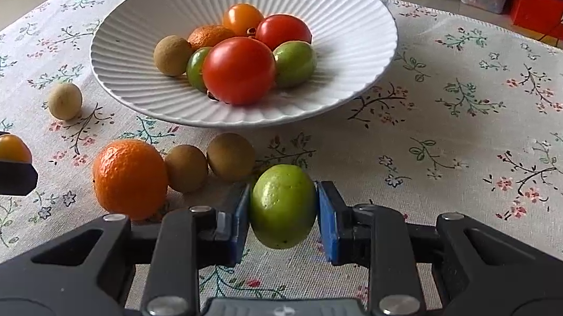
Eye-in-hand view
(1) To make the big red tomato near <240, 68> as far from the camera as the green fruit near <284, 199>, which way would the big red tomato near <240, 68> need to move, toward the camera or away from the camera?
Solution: toward the camera
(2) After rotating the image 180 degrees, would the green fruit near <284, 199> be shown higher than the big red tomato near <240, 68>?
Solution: yes
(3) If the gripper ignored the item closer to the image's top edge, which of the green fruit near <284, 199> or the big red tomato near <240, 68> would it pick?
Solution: the green fruit
